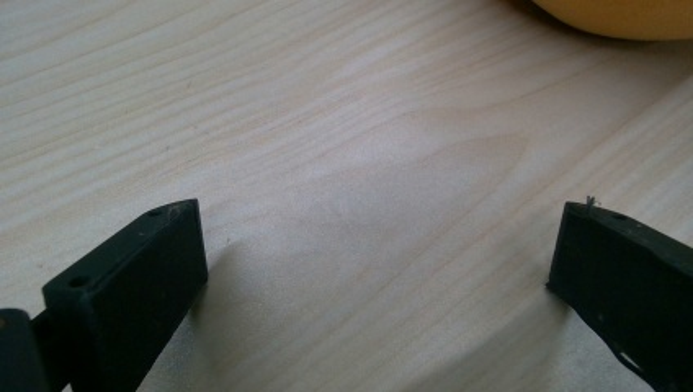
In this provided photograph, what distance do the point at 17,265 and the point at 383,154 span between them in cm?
11.2

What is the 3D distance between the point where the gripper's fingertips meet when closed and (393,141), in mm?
26

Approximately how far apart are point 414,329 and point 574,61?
11.2 cm

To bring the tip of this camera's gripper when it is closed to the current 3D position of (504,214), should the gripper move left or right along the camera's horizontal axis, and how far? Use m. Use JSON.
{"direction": "right", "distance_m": 0.037}

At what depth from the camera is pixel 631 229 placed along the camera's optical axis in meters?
0.068

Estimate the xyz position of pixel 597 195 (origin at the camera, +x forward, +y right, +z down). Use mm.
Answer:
(107, 76, 0)

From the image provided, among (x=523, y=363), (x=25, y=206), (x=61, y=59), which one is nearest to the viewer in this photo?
(x=523, y=363)

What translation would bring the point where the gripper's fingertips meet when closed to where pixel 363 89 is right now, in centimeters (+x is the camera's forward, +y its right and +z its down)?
(1.2, -0.4, -4.5)

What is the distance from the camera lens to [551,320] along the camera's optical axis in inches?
3.60

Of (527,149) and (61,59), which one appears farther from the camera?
(61,59)

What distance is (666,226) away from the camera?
101 mm

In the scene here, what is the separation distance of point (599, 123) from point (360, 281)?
9.5cm

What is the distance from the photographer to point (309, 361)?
88 millimetres

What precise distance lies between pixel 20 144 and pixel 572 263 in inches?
6.67

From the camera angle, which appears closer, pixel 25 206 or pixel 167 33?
pixel 25 206

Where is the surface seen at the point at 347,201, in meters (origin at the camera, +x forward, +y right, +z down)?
(0.108, 0.000, 0.002)

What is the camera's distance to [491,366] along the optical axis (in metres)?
0.086

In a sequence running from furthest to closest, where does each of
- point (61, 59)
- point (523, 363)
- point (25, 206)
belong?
point (61, 59)
point (25, 206)
point (523, 363)

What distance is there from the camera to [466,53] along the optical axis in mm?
131

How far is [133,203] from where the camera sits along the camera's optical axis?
109 mm

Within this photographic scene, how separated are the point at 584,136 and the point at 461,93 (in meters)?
0.041

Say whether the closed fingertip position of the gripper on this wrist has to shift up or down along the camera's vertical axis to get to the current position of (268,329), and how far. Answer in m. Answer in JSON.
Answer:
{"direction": "down", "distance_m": 0.027}

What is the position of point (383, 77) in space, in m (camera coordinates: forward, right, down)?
(0.127, 0.013, -0.043)

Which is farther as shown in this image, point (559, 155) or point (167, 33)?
point (167, 33)

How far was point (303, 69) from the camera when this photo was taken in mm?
130

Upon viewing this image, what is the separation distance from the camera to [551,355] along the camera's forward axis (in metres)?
0.087

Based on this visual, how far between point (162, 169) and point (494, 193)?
10.4 cm
